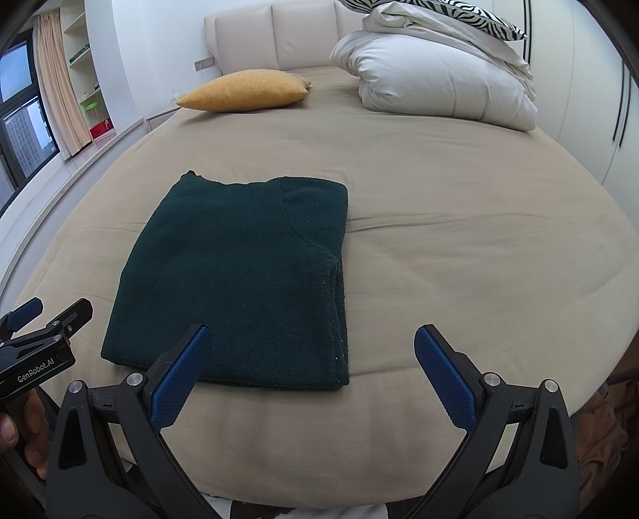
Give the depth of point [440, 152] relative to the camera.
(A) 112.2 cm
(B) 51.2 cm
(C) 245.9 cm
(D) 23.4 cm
B
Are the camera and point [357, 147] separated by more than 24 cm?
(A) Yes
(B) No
A
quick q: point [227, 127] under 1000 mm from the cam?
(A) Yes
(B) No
A
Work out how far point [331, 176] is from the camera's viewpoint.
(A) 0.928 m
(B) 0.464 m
B
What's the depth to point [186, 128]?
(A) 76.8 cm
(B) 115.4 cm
A
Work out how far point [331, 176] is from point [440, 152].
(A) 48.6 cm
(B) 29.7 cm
B
